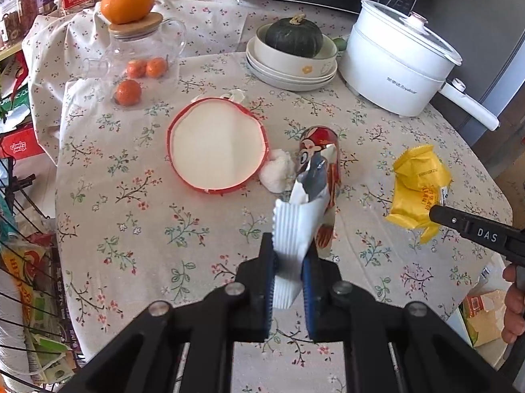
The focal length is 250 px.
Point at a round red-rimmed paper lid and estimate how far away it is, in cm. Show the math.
Pixel: (218, 146)
Endpoints: (179, 176), (252, 113)
Apparent size = √((252 - 179)² + (176 - 113)²) = 96 px
Real size ≈ 11.3 cm
Distance = focal length × real size / apparent size = 250 × 11.3 / 96 = 29.4 cm
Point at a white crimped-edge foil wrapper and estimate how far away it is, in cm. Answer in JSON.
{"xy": [296, 224], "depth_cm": 9.9}
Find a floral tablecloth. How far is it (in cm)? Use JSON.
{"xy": [138, 208], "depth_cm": 23.2}
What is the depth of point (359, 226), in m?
0.29
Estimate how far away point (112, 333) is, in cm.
15.0
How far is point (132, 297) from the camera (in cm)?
17.8
